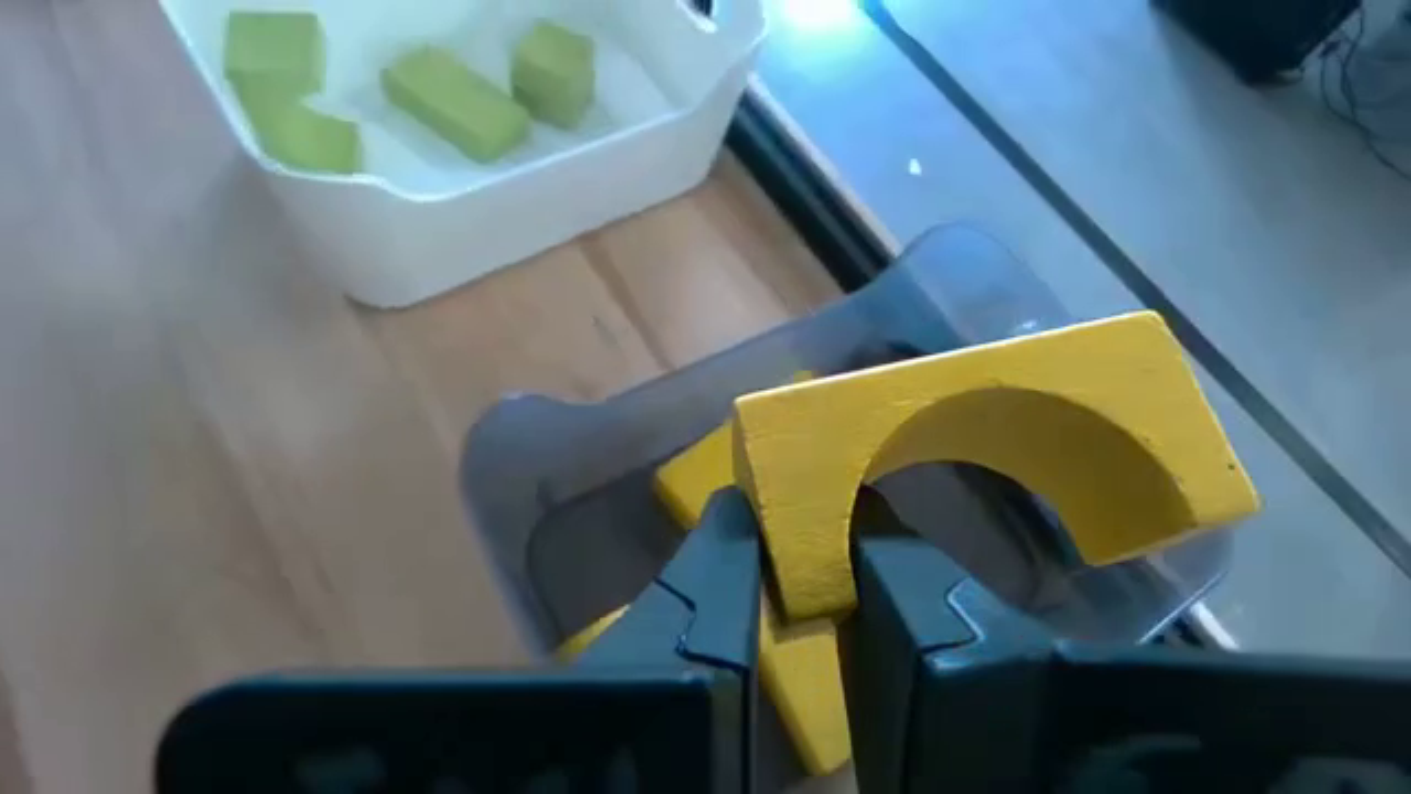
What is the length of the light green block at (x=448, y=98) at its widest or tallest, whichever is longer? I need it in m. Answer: 0.060m
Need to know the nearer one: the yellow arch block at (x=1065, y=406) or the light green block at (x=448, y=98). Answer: the yellow arch block
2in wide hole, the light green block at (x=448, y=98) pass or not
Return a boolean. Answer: true
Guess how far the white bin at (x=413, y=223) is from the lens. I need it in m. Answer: 0.245m
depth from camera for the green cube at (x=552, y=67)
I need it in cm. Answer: 32.0cm
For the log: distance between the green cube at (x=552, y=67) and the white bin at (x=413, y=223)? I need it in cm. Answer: 12.1cm
